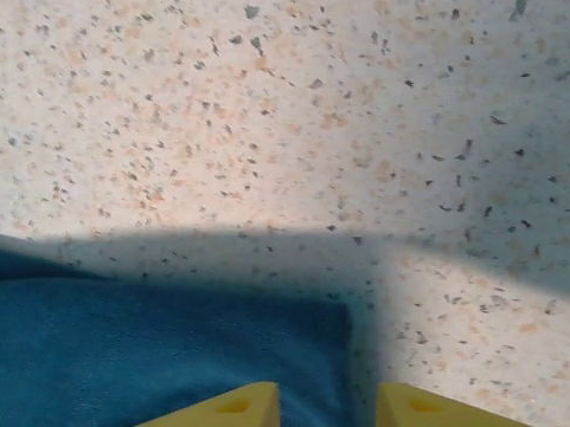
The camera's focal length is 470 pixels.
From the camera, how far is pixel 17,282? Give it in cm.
17.4 centimetres
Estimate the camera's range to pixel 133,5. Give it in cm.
15.4 centimetres
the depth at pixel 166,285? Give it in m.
0.159 metres
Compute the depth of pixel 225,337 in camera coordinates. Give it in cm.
13.2 centimetres
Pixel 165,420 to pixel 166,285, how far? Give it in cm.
8.8 centimetres
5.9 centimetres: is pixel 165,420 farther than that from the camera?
yep
